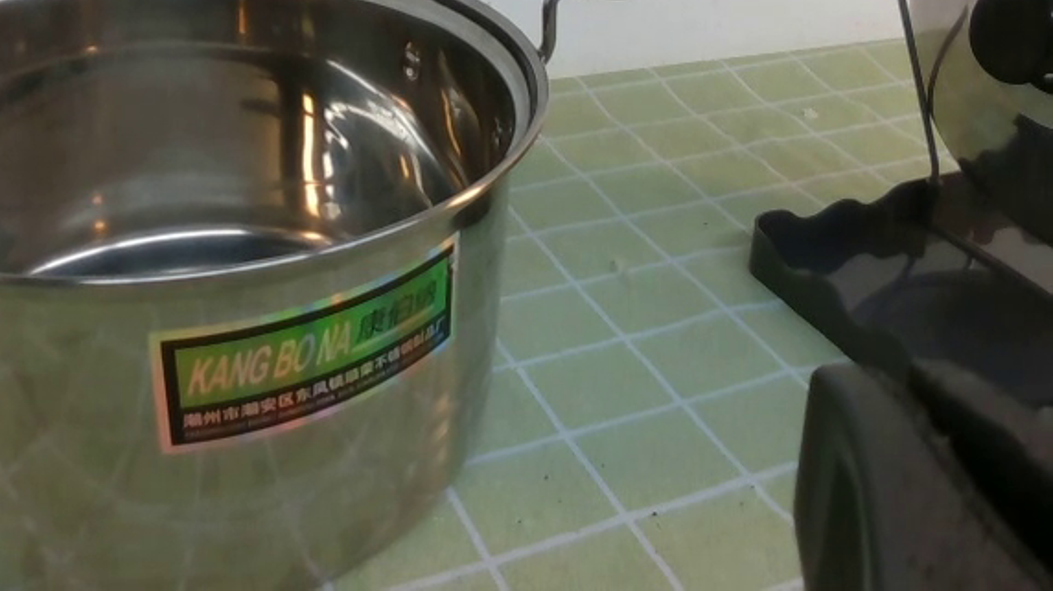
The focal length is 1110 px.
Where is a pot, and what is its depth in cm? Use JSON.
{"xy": [192, 181], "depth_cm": 48.2}
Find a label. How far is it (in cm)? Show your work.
Position in the image: (266, 374)
Edge pixels: (157, 401), (451, 307)
Apparent span = sqrt((451 - 157)**2 + (401 - 307)**2) = 309 px
Real span ~ 8.6 cm
Distance = focal length * real span / apparent span = 1110 * 8.6 / 309 = 30.9 cm
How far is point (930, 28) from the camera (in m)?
0.485
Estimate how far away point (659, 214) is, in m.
0.549
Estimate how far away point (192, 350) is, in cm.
27.2
